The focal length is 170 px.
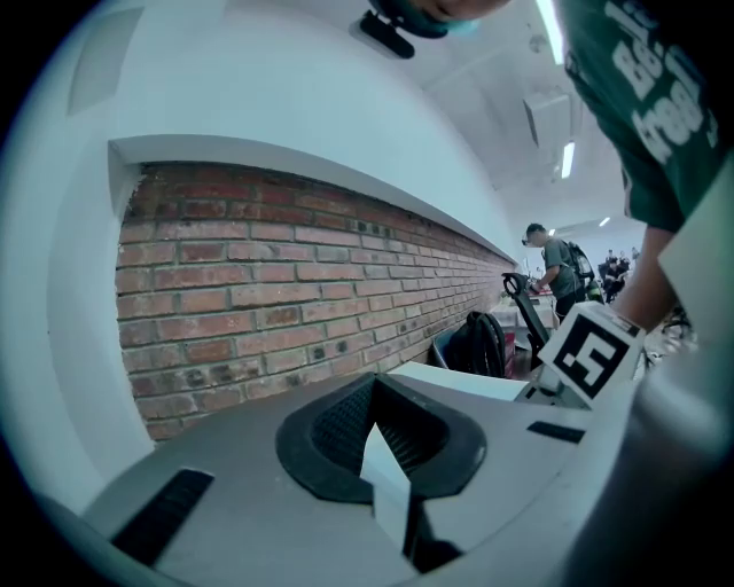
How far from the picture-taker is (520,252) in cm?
328.6

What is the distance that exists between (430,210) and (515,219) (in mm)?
3737

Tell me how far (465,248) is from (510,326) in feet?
2.946

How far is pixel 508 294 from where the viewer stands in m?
1.030

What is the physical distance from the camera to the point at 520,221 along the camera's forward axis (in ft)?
9.420

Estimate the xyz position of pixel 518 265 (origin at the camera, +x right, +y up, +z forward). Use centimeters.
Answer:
(345.6, 62.2, 327.8)

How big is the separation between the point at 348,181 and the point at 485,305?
1641 millimetres

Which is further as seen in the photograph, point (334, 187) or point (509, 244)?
point (509, 244)

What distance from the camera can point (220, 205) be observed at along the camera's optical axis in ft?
1.121

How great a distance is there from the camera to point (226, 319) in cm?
34.0

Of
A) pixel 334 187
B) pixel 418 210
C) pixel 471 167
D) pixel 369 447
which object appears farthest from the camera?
pixel 471 167

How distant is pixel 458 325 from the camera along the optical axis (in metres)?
1.055

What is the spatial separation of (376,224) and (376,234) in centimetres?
4.7

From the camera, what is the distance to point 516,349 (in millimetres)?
1648

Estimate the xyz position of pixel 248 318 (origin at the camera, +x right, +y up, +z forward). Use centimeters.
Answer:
(-29.8, -6.4, 37.3)

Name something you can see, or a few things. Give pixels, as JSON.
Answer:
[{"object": "person", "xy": [560, 260]}]

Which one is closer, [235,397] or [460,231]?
[235,397]

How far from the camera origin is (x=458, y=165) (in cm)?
113.3
